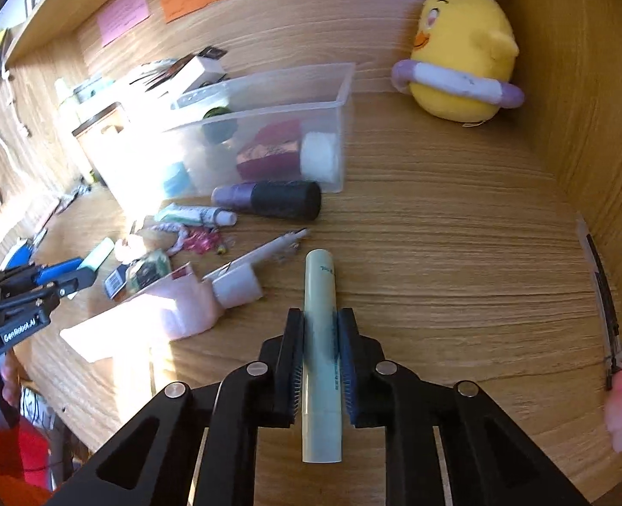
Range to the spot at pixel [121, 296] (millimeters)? 167mm
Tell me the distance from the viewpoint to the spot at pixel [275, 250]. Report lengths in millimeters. 164mm
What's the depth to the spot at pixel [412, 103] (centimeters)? 31.5cm
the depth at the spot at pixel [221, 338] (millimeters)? 136mm
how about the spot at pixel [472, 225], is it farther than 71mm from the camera yes
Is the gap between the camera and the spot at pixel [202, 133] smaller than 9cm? no
